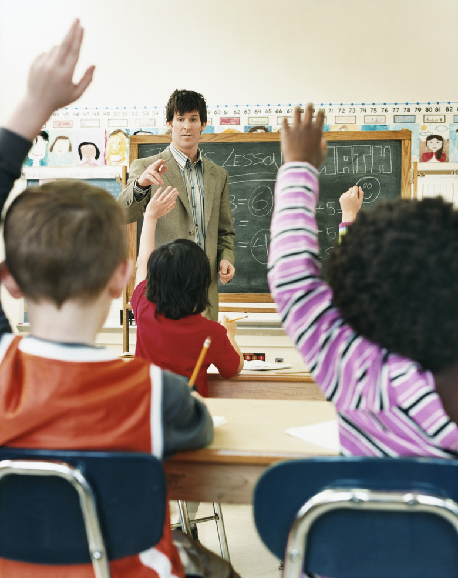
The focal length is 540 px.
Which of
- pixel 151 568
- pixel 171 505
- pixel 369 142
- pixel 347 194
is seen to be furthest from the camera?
pixel 369 142

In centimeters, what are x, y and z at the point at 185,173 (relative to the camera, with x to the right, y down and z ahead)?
(-25, -66, 307)

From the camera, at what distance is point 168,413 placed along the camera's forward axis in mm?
769

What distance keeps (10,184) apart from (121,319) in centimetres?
354

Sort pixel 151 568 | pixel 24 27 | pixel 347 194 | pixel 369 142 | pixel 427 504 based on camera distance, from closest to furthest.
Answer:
pixel 427 504
pixel 151 568
pixel 347 194
pixel 369 142
pixel 24 27

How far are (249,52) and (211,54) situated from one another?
0.30 metres

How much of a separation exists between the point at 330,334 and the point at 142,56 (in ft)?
13.6

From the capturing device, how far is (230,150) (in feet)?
12.8

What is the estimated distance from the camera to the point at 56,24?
4434 mm

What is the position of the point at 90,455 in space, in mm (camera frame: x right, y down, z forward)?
(-172, 207, 670)

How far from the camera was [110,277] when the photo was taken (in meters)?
0.82

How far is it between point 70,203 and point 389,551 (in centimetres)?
64

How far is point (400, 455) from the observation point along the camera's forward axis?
2.42 ft

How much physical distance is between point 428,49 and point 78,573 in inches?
172

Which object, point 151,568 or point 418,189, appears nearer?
point 151,568

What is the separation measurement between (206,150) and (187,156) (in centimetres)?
89

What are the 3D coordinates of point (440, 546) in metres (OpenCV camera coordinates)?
(0.27, 0.32, 0.68)

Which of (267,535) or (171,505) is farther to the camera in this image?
(171,505)

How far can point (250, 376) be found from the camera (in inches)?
77.6

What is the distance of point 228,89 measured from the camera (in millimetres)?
4254

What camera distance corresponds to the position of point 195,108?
297cm

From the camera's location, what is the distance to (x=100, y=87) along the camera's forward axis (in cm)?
437

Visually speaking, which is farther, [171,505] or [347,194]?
[171,505]
